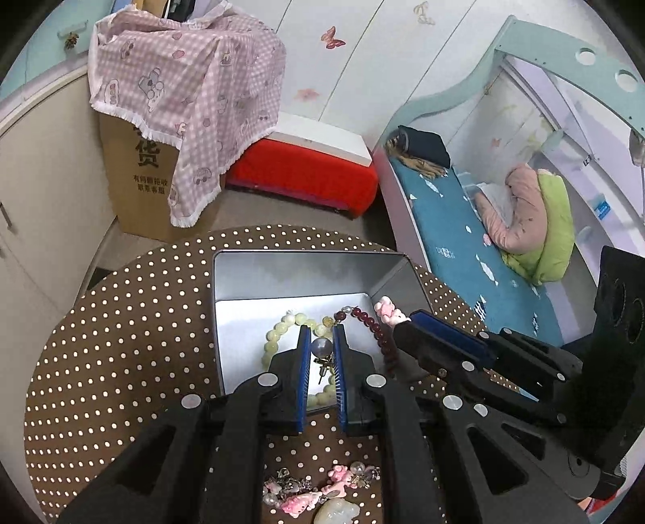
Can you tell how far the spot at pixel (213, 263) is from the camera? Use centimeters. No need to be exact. About 13cm.
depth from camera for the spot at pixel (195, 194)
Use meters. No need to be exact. About 0.60m.
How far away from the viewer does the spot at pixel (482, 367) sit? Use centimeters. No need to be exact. About 10cm.
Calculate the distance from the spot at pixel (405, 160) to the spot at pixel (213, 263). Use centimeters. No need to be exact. About 128cm.
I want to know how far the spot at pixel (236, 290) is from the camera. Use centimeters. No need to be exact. About 17cm.
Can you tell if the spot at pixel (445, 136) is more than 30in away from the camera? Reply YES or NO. YES.
